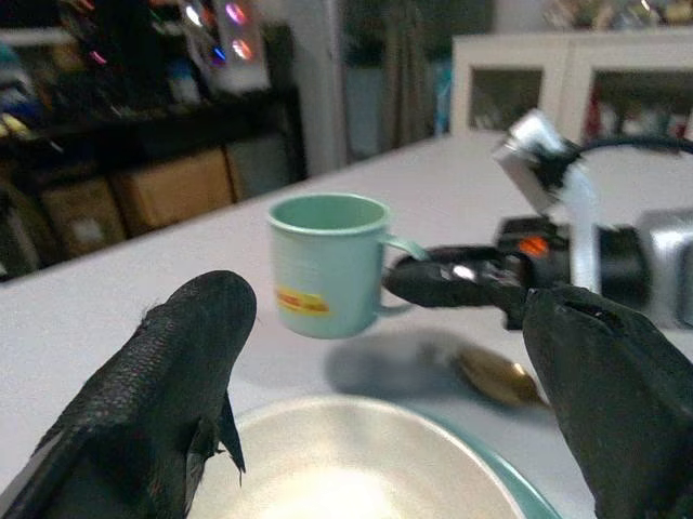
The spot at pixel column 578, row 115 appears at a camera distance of 107.8cm.
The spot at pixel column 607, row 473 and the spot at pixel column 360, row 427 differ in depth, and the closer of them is the spot at pixel column 607, row 473.
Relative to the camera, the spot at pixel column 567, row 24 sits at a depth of 117.9cm.
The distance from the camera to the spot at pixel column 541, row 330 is 9.1cm.
